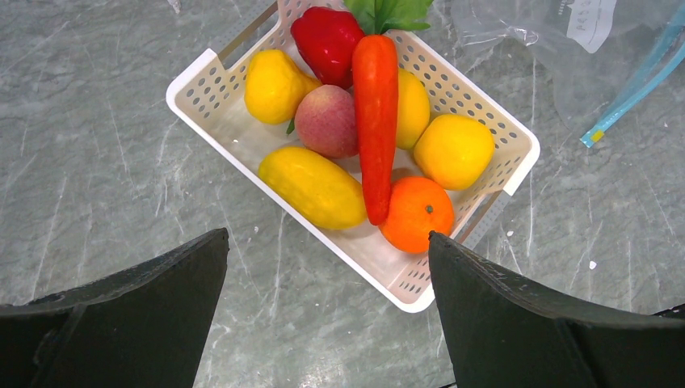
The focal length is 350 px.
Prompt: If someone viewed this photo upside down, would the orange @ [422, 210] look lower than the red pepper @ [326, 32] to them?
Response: no

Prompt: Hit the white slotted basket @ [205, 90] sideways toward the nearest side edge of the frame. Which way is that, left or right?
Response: left

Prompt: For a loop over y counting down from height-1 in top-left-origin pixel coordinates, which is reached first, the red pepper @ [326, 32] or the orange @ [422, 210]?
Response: the orange

